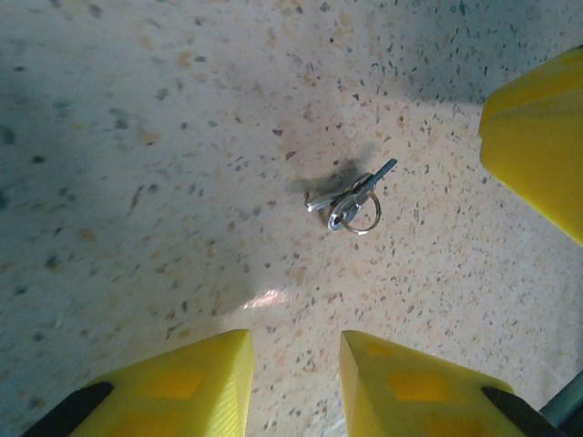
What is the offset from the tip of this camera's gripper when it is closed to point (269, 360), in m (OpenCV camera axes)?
(-0.008, 0.010, 0.018)

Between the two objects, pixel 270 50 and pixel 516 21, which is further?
pixel 516 21

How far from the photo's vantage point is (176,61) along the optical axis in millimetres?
79

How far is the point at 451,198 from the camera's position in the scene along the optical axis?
15.2 cm

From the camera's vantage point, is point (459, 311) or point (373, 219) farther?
point (459, 311)

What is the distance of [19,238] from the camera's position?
0.07 metres

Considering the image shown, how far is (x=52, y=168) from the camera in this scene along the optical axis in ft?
0.23

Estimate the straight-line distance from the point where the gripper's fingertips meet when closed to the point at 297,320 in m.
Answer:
0.02

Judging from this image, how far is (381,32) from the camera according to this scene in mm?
112

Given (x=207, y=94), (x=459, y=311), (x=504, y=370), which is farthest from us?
(x=504, y=370)

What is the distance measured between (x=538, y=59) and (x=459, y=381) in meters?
0.18

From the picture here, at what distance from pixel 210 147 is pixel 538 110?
3.14 inches

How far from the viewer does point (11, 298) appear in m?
0.07

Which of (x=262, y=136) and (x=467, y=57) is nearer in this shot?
(x=262, y=136)

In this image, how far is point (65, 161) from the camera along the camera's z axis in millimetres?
71

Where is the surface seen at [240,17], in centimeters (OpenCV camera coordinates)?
(-1.2, -4.9, 8.5)

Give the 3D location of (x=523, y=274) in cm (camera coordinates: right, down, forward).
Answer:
(14.1, 3.4, 21.3)

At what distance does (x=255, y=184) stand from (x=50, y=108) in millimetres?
48

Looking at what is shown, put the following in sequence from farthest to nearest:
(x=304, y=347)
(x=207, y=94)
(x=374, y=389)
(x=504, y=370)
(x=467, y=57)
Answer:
(x=504, y=370), (x=467, y=57), (x=304, y=347), (x=207, y=94), (x=374, y=389)

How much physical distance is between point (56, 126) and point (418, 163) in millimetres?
116

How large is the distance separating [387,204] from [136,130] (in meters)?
0.09

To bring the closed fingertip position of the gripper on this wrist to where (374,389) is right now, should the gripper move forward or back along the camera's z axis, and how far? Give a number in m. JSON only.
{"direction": "back", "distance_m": 0.030}

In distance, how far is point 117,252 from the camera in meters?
0.08

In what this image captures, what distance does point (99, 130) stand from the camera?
0.07 meters

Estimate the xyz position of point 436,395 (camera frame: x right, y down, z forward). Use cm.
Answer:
(2.8, 3.4, 6.7)

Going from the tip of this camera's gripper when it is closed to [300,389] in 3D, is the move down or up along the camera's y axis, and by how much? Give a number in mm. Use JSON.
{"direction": "down", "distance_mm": 25}
